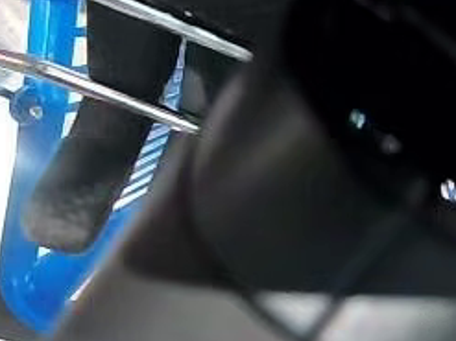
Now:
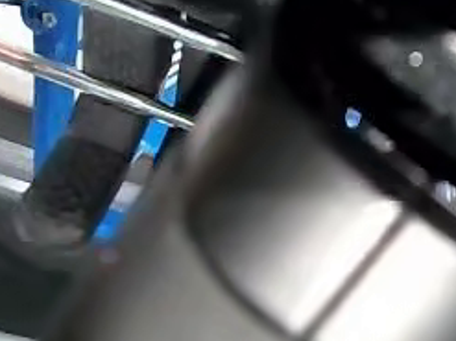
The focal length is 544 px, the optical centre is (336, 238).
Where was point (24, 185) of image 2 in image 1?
out of view
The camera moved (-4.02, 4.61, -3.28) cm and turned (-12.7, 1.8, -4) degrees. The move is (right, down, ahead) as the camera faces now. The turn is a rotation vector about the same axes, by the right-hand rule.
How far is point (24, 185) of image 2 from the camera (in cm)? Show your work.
In image 1: out of view, so can't triangulate
Depth by eye ≈ 55.2 cm
